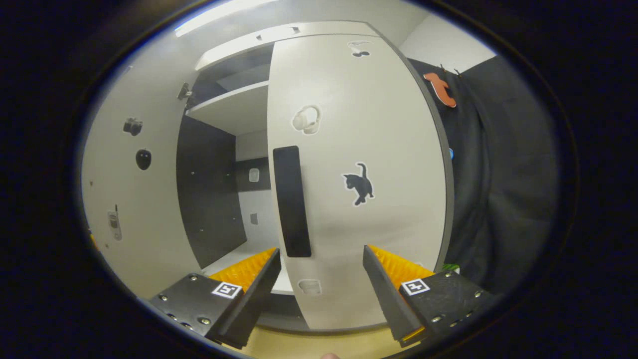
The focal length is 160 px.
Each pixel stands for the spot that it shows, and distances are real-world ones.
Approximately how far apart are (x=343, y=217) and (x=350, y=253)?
0.199ft

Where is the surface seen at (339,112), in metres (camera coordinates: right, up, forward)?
(0.026, 0.107, 0.193)

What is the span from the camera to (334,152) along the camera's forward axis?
0.639 feet

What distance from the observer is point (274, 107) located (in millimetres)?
200

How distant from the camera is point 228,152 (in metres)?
0.455

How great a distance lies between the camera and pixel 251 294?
0.066 metres

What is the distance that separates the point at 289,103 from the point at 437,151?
0.227 m

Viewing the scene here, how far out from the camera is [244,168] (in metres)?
0.513

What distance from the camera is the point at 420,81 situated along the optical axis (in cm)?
17.5

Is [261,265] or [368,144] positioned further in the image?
[368,144]

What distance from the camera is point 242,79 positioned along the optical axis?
37.5 centimetres

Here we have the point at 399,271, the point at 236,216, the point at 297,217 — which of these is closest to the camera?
the point at 399,271

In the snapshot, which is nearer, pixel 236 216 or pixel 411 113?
pixel 411 113

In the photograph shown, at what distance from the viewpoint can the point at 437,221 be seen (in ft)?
0.593

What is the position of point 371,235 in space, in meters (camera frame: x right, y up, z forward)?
(0.068, -0.077, 0.192)

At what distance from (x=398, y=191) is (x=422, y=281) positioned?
143 millimetres

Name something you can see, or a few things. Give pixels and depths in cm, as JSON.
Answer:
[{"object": "shelf", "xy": [229, 107], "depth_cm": 31.1}]

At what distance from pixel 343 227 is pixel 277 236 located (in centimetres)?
38.4
